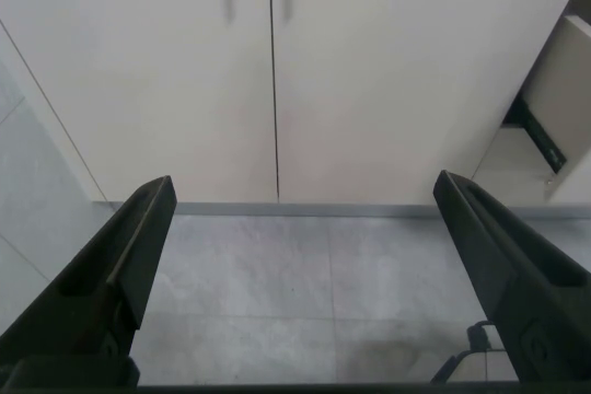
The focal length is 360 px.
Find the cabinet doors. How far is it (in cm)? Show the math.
Pixel: (370, 89)
Edge pixels: (277, 101), (511, 101)
Size in the image = 511 - 277 = 234 px
Physical size ≈ 41.5 cm
Distance from the camera = focal length · physical size / size in the image = 360 · 41.5 / 234 = 63.8 cm
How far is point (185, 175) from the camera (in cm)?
78.5
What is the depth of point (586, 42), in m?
0.488
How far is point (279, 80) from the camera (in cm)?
60.3
